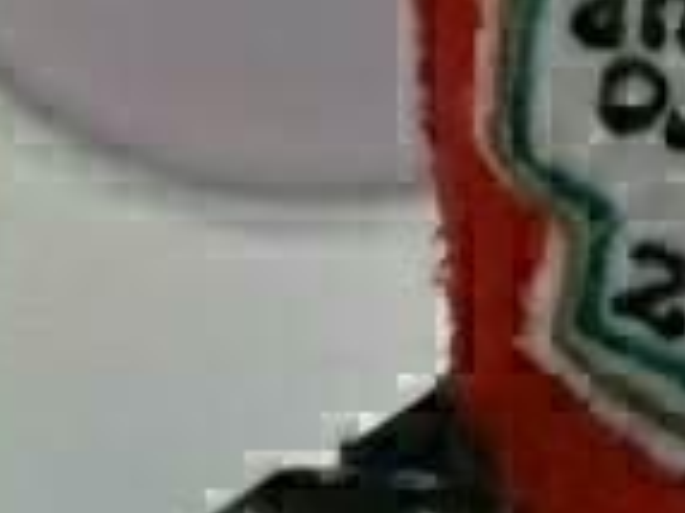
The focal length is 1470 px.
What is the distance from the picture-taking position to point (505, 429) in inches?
5.61

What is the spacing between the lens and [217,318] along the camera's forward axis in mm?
400

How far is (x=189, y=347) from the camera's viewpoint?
0.401 metres

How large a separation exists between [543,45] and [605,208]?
1.6cm

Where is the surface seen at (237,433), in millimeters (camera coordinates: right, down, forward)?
(-28, 47, 401)

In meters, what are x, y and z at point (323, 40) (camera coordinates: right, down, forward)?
(-0.005, -0.058, 0.395)

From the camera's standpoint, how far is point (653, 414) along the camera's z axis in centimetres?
13.7

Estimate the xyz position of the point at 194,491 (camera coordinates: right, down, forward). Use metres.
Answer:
(-0.039, 0.062, 0.402)

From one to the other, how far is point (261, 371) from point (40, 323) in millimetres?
61

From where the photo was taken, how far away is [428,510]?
0.412 ft

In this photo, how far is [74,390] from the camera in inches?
15.93

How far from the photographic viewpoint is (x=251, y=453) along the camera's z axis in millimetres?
401

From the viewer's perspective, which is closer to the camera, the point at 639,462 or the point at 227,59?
the point at 639,462

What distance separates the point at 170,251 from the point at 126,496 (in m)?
0.066

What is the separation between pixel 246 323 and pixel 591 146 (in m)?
0.276

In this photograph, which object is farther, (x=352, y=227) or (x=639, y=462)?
(x=352, y=227)

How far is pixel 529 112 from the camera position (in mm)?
130

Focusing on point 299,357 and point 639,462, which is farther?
point 299,357

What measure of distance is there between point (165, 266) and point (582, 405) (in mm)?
272

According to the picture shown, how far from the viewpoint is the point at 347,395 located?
0.398m

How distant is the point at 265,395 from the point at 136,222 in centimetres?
5.8
